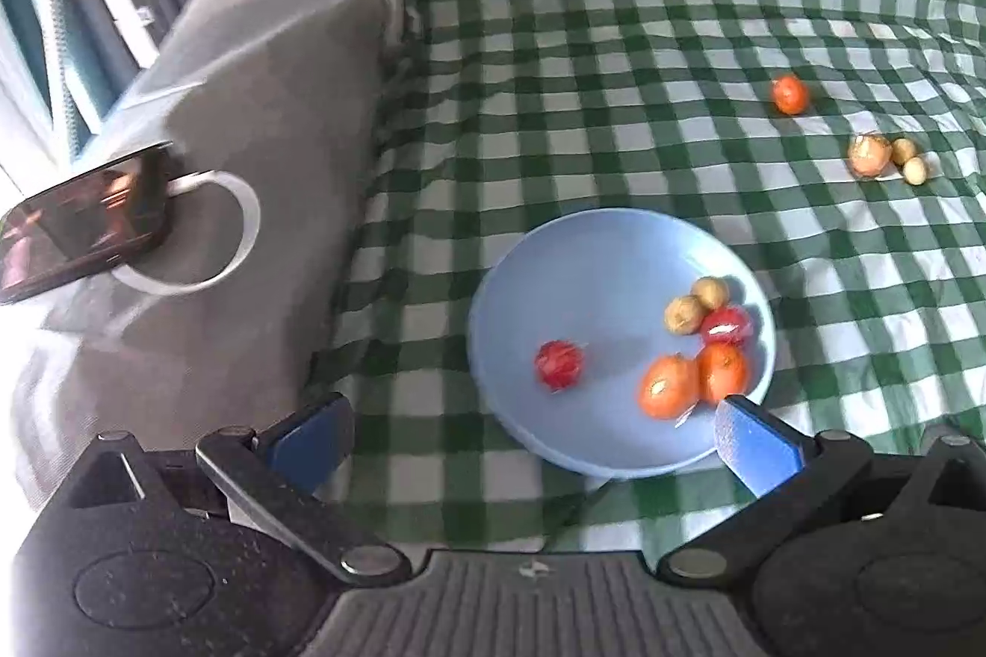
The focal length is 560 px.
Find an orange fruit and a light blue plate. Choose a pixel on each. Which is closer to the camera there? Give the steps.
Orange fruit: at (667, 391), depth ~ 30.6 cm
Light blue plate: at (592, 280), depth ~ 38.5 cm
Compare the depths: 30.6 < 38.5
Answer: orange fruit
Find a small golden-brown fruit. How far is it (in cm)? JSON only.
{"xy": [684, 313], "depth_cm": 34.7}
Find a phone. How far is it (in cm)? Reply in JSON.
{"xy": [95, 222], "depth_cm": 22.9}
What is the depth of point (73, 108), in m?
0.509
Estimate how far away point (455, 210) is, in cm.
43.6
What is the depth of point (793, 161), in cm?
45.5
